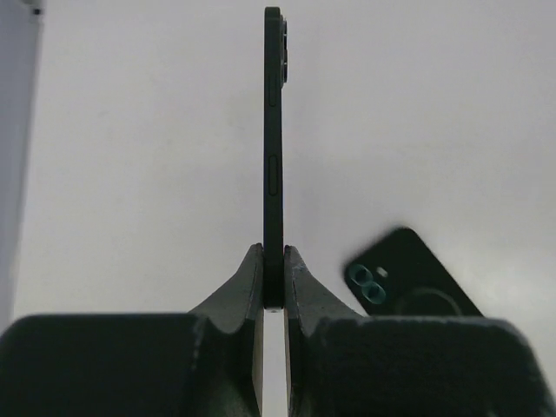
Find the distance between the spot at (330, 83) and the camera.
Close to 0.327m.
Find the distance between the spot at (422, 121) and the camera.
Close to 0.303m.
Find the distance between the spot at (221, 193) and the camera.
Close to 0.344m.
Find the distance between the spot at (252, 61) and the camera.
Close to 0.351m.
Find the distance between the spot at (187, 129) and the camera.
Close to 0.362m.
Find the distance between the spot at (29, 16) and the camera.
Close to 0.440m.
